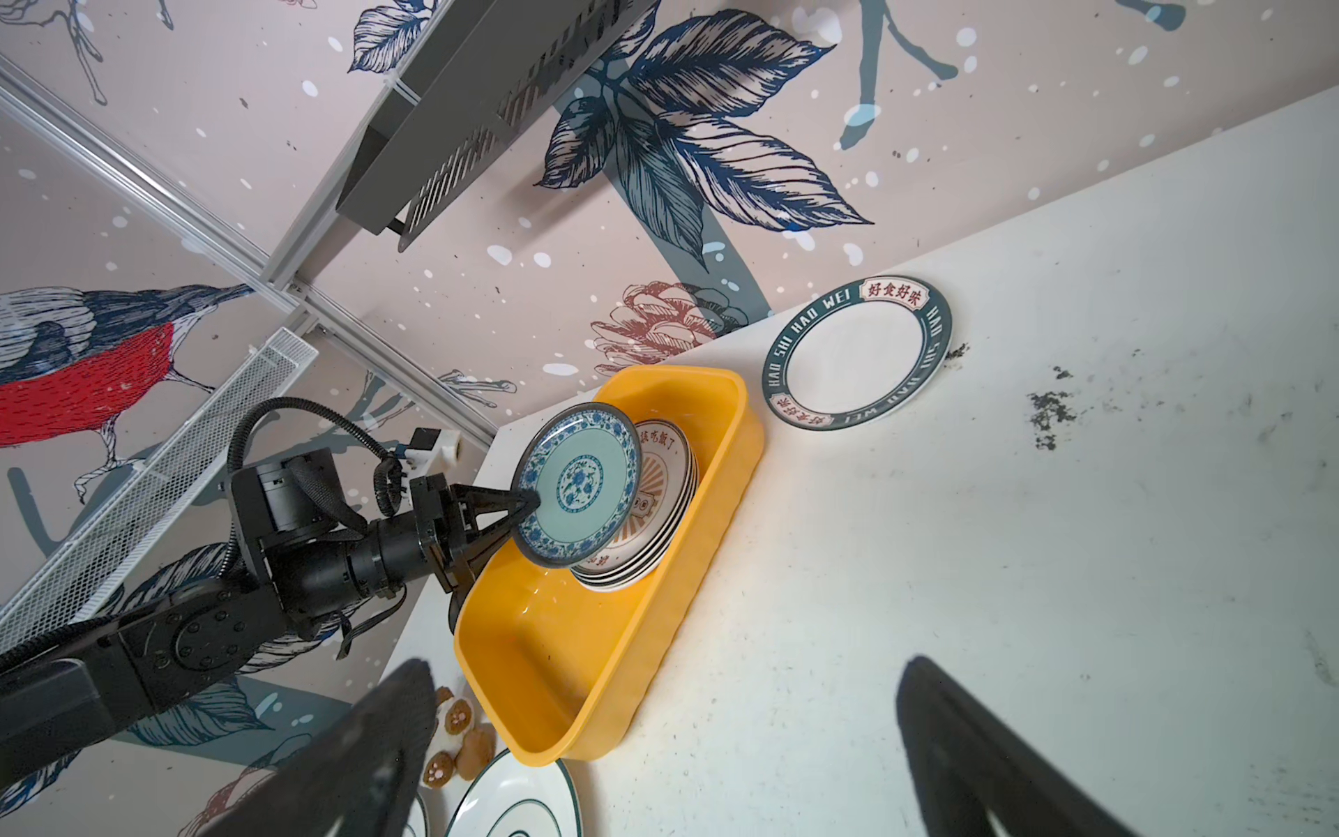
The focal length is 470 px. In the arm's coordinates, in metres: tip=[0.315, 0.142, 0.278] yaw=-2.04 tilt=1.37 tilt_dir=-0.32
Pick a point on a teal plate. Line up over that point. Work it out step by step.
Teal plate: pixel (579, 483)
Going straight down, the gripper lands: below the picture
Offset right in the picture ≈ -0.210 m
Offset up in the picture ≈ 0.262 m
Picture right, in the arm's axes = (cos(yaw), sin(yaw)) = (cos(-2.04), sin(-2.04)) = (-0.452, -0.892)
Picture up, in the arm's axes = (-sin(yaw), cos(yaw)) = (0.892, -0.452)
Move = offset right * picture right + offset up * picture up = -0.210 * (-0.452, -0.892) + 0.262 * (0.892, -0.452) = (0.329, 0.069) m
New position = tip + move = (0.315, 0.142) + (0.329, 0.069) = (0.644, 0.211) m
Distance to move = sqrt(0.329^2 + 0.069^2) = 0.336 m
Lined up before the move (within 0.02 m)? 0.336 >= 0.02, so no
